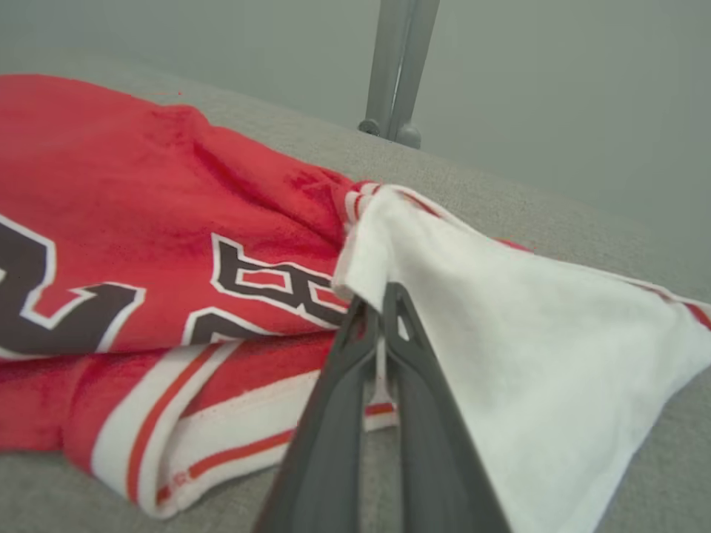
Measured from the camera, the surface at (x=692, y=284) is 20.0 cm away.
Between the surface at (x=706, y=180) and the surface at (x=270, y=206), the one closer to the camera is the surface at (x=270, y=206).
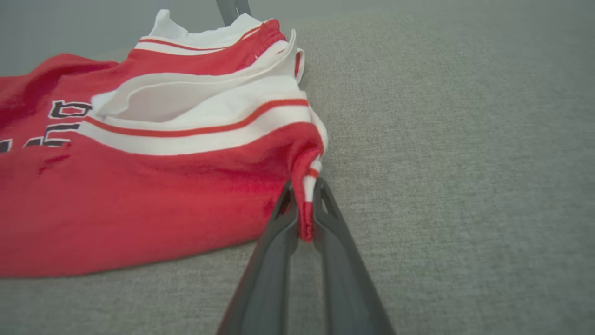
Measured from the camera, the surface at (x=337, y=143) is 13.7 cm away.
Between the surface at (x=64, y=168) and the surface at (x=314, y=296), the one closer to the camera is the surface at (x=314, y=296).
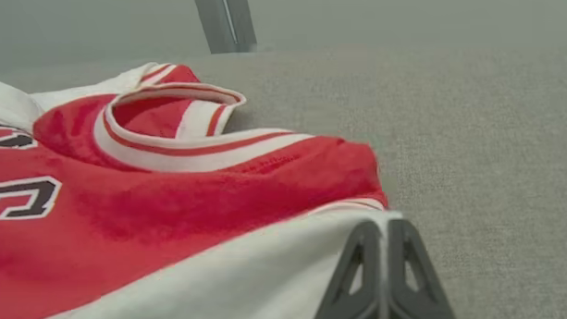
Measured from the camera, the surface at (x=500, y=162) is 22.8 cm away.
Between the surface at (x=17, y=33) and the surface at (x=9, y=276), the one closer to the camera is the surface at (x=9, y=276).
